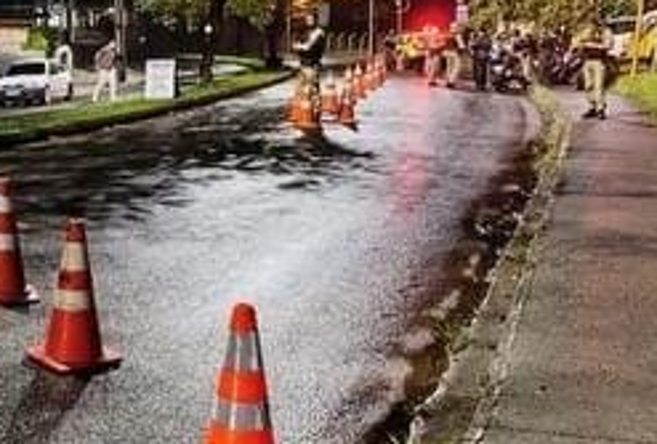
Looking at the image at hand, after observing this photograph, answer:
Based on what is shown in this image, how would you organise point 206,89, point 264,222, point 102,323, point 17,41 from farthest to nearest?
point 17,41, point 206,89, point 264,222, point 102,323

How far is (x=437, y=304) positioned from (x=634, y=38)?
965 inches

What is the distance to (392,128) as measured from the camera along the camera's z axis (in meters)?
18.3

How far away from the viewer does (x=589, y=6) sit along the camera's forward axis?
4054cm

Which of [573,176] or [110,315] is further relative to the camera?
[573,176]

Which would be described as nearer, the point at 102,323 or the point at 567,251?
the point at 102,323

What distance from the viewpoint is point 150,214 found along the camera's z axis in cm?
975

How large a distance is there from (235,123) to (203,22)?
2043 cm

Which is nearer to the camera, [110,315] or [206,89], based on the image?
[110,315]

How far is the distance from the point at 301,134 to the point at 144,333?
11.5 meters

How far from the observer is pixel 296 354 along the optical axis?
591cm

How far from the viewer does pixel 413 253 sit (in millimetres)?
8692

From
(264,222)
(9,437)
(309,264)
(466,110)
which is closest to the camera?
(9,437)

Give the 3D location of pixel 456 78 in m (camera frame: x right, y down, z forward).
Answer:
(3.87, -4.49, 32.88)

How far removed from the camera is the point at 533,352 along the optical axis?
18.8 ft

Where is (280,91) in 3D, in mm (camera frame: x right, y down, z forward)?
(-1532, -4082, 32171)

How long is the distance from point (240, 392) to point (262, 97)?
26161mm

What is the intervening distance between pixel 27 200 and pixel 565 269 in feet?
17.9

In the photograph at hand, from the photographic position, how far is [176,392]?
514 cm

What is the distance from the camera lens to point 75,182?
11662mm

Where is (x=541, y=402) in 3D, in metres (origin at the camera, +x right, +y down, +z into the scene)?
(0.95, 0.82, 4.96)

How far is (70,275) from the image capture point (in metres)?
5.21

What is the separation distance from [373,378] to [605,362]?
1.16m
